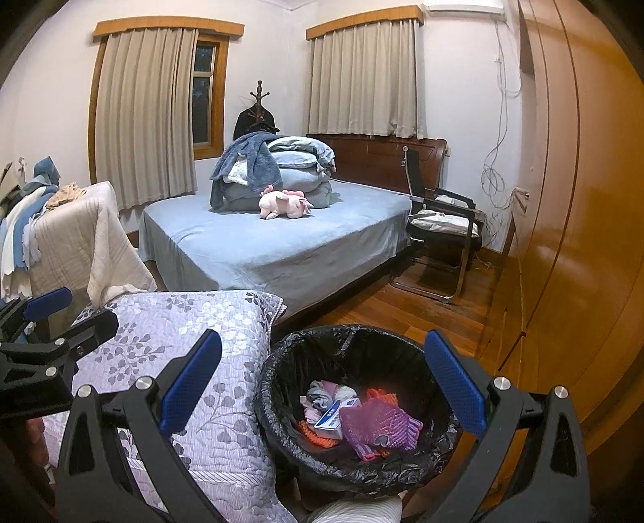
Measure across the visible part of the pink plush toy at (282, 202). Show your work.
True size ≈ 29.5 cm
Edge pixels: (259, 202), (309, 202)
Apparent size = 309 - 259 = 50 px
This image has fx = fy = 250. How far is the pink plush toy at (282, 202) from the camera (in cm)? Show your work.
Distance = focal length * true size / apparent size = 250 * 29.5 / 50 = 147.5 cm
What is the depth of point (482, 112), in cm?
159.4
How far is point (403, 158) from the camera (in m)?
2.22
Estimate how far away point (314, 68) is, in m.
2.37
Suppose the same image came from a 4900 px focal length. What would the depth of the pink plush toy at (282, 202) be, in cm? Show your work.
Distance = focal length * true size / apparent size = 4900 * 29.5 / 50 = 2891.0 cm
